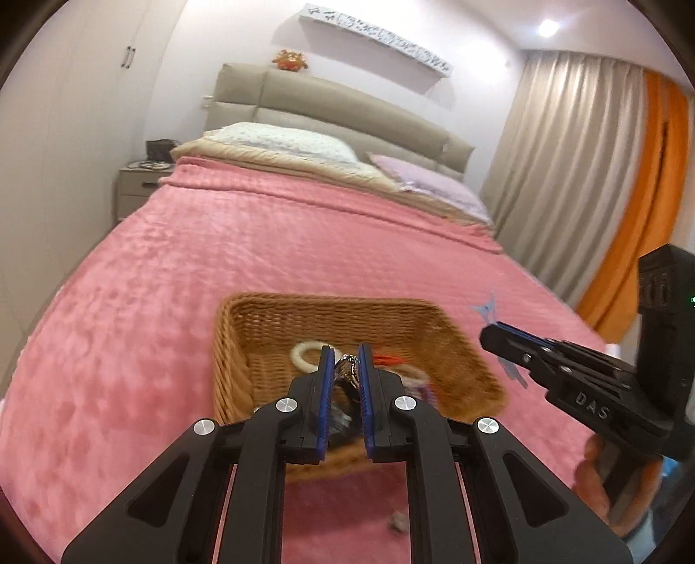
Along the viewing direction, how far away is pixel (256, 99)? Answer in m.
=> 1.21 metres from the camera.
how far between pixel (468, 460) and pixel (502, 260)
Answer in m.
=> About 1.38 metres apart.
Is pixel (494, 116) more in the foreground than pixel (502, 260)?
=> No
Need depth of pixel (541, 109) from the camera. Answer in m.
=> Estimated at 1.45 metres.
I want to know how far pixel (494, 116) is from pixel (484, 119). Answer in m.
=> About 0.16 metres.
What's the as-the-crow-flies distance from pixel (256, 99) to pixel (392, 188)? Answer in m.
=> It's about 0.98 metres.
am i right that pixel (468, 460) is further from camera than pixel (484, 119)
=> No
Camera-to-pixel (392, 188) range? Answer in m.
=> That's 1.17 metres.
